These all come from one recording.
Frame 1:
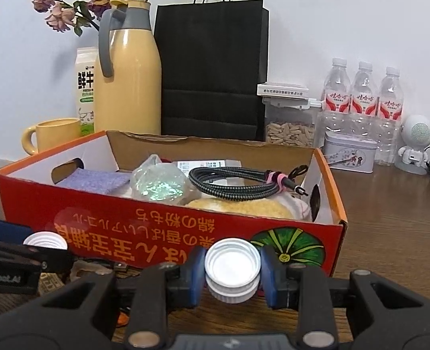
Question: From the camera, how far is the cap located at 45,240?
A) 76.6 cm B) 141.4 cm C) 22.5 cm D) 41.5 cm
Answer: C) 22.5 cm

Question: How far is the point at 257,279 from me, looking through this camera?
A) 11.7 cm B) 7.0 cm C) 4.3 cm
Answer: A) 11.7 cm

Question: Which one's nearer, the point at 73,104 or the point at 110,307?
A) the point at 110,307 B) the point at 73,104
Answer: A) the point at 110,307

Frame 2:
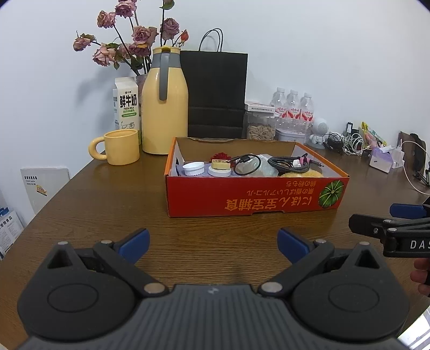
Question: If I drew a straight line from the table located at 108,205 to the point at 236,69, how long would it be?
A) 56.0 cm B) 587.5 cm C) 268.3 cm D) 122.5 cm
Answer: A) 56.0 cm

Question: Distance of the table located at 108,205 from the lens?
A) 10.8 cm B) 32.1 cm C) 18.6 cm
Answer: B) 32.1 cm

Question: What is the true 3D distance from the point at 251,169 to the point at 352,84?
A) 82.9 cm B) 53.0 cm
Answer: A) 82.9 cm

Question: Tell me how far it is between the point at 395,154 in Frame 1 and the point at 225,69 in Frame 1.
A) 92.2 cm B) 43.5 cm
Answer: B) 43.5 cm

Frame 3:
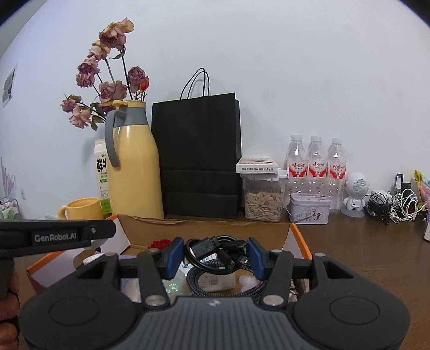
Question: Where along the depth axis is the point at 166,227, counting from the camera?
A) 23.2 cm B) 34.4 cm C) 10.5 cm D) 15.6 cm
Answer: B) 34.4 cm

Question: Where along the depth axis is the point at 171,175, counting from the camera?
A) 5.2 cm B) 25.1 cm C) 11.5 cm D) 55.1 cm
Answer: D) 55.1 cm

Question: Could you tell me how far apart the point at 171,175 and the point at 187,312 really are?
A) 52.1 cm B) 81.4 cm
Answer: A) 52.1 cm

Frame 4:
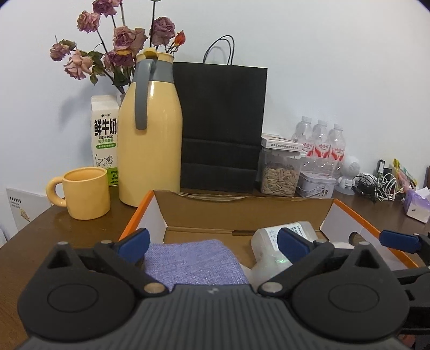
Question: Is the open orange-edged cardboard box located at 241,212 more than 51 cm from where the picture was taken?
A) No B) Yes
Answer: A) No

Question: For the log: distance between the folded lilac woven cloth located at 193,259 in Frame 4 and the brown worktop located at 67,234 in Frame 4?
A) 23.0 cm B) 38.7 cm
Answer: A) 23.0 cm

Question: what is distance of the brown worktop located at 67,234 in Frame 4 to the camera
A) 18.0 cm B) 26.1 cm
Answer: B) 26.1 cm

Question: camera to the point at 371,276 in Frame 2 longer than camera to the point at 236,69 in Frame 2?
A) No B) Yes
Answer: A) No

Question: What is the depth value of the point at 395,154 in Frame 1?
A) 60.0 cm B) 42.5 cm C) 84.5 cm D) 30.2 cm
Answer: A) 60.0 cm

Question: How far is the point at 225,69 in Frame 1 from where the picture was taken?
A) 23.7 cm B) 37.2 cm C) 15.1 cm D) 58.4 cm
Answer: D) 58.4 cm

